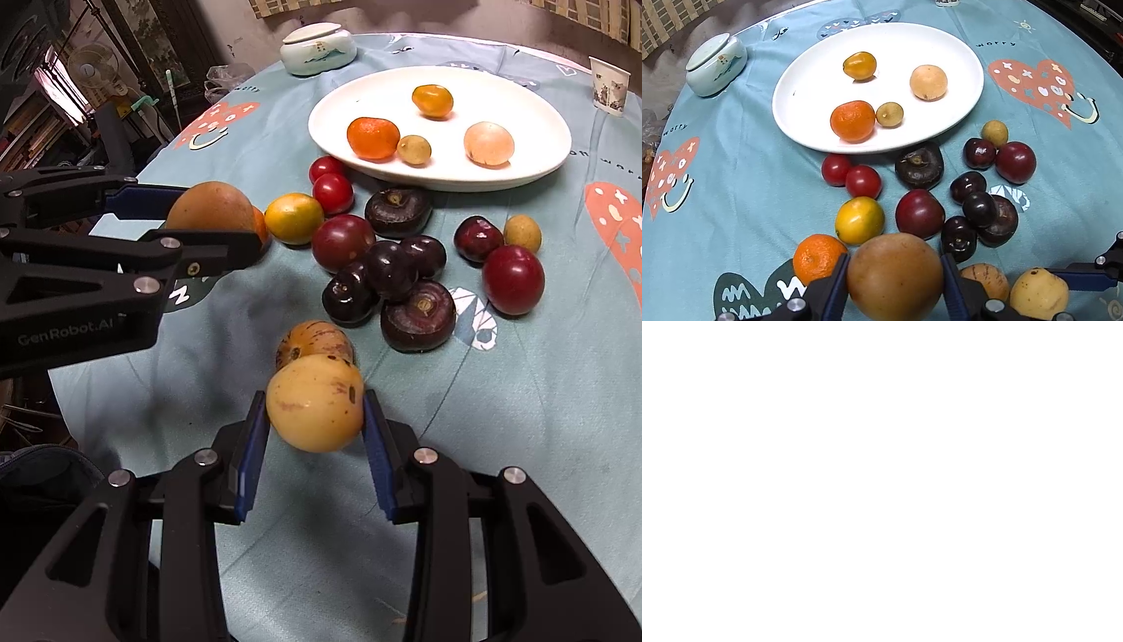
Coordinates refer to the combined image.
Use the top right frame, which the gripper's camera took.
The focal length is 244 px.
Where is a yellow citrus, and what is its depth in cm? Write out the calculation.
Pixel: (860, 220)
Opposite edges: (835, 232), (882, 208)
Apparent size = √((882 − 835)² + (232 − 208)²) = 53 px
True size ≈ 4.1 cm
Distance from the camera = focal length × true size / apparent size = 244 × 4.1 / 53 = 18.9 cm
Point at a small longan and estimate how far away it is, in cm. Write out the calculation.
Pixel: (889, 115)
Opposite edges: (876, 115), (903, 115)
Apparent size = 903 − 876 = 27 px
True size ≈ 2.7 cm
Distance from the camera = focal length × true size / apparent size = 244 × 2.7 / 27 = 24.4 cm
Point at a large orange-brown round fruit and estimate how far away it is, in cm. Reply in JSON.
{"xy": [895, 281], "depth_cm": 9.4}
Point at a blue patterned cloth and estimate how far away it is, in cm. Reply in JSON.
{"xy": [735, 191], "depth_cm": 23.7}
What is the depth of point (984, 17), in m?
0.36
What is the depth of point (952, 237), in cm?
17.5
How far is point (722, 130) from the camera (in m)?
0.28
